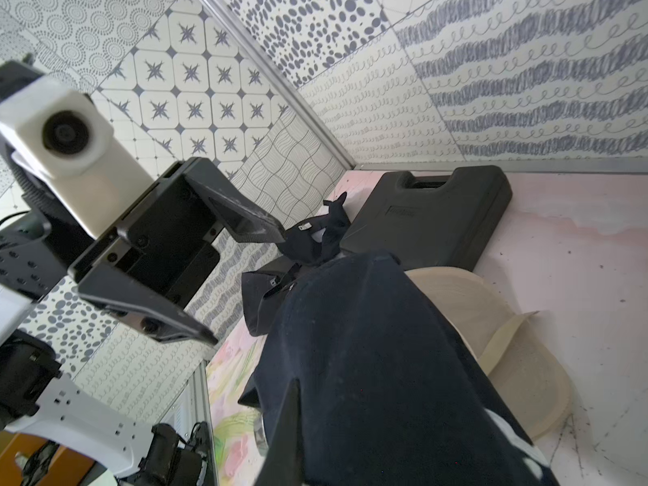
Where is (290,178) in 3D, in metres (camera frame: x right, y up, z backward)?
(-0.105, 0.184, -0.823)

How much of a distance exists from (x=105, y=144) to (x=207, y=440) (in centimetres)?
64.3

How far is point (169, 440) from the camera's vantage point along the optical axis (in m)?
0.498

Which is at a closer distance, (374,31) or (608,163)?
(608,163)

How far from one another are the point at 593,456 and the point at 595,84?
0.352 metres

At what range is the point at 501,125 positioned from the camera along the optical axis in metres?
0.446

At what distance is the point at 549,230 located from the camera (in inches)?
14.59

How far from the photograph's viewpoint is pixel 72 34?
1.703ft

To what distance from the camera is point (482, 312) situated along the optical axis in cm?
33.6

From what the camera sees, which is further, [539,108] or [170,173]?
[539,108]

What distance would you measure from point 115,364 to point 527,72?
1.014 metres

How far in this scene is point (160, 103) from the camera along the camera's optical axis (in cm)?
62.1

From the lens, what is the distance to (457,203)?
1.332 ft

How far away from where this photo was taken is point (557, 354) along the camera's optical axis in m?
0.302

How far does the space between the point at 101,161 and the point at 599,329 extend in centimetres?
44.0

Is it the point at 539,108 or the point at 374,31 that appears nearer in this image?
the point at 539,108

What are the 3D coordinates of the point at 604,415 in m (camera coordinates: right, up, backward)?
(0.240, -0.139, -0.259)

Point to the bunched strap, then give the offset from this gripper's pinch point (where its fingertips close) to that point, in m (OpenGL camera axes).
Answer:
(312, 245), offset (-0.023, 0.044, -0.570)
